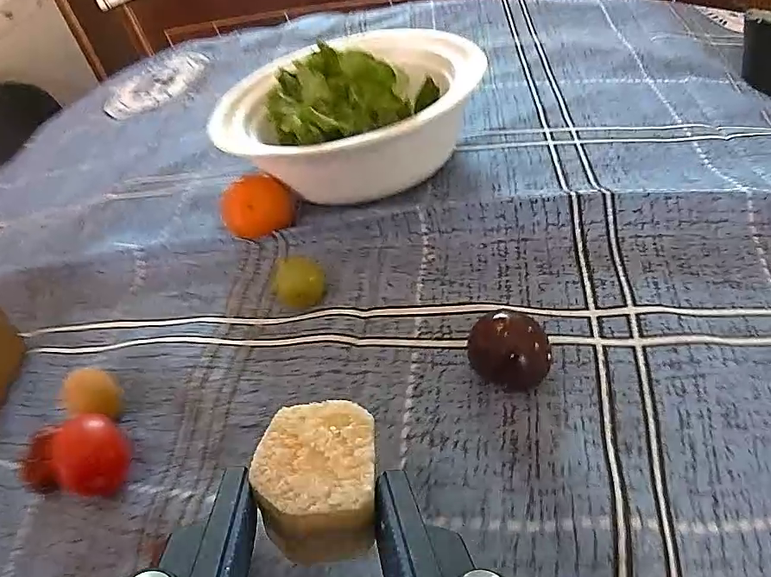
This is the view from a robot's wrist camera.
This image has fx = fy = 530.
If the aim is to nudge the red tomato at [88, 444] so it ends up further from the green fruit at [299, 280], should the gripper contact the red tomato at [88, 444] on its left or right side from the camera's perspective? Right.
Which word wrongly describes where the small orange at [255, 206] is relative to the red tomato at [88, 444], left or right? Left.
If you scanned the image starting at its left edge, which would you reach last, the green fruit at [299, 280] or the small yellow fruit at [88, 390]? The green fruit.
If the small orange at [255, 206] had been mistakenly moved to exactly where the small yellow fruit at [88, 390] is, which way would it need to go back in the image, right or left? Right.
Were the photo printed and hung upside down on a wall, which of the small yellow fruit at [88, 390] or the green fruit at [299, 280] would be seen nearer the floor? The green fruit.
